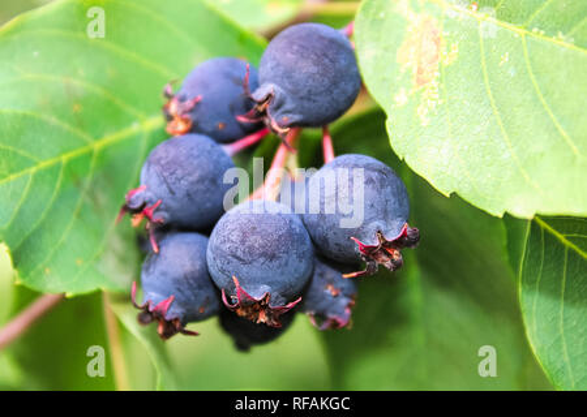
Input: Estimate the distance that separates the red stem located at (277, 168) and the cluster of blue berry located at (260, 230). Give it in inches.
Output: 0.5 inches.
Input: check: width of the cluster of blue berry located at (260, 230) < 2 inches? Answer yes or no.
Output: Yes.
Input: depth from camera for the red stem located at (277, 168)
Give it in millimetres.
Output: 99 millimetres.
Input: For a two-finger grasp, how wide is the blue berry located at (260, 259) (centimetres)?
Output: 1.0 centimetres.
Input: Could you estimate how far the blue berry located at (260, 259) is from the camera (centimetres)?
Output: 8.7 centimetres.
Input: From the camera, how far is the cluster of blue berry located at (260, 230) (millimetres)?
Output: 87 millimetres.
